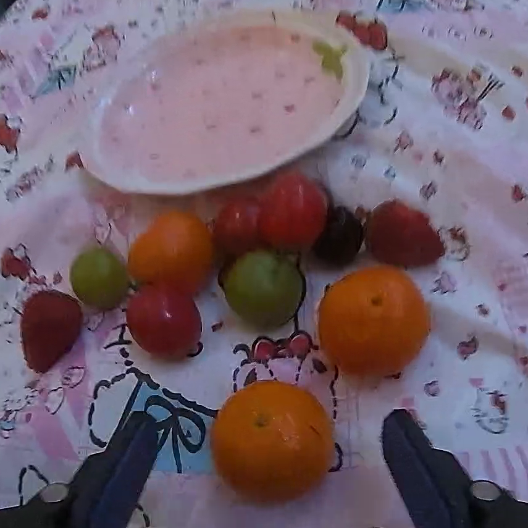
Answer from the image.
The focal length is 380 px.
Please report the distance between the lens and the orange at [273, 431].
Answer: 4.6 in.
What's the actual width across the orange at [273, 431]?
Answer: 1.6 in.
